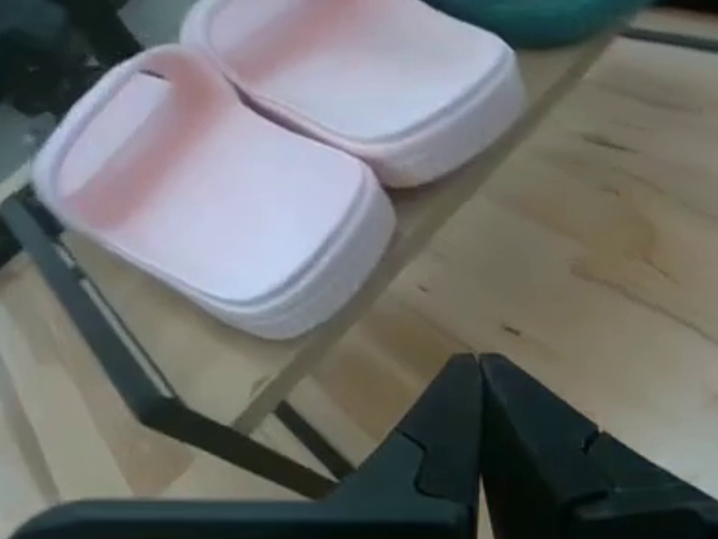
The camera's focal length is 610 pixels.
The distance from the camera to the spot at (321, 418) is 38 centimetres.
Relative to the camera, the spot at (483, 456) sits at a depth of 8 centimetres.
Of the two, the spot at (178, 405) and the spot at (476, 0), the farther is the spot at (476, 0).
